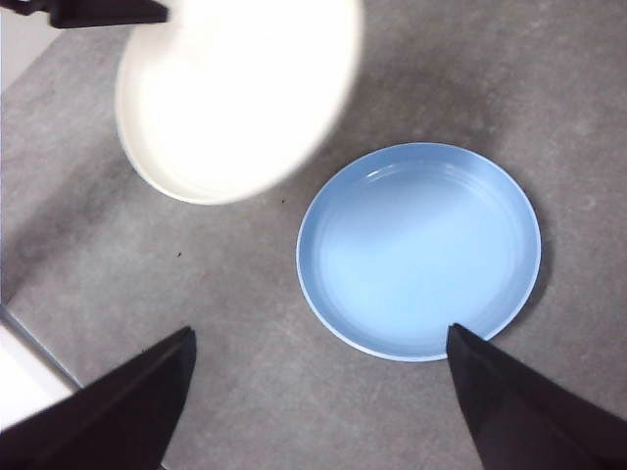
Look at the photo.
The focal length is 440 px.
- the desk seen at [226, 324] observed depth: 410 mm
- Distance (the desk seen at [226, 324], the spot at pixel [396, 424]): 173 mm
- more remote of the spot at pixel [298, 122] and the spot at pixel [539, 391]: The spot at pixel [298, 122]
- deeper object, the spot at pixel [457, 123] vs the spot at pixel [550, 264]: The spot at pixel [457, 123]
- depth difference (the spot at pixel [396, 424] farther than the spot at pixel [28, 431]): 262 mm
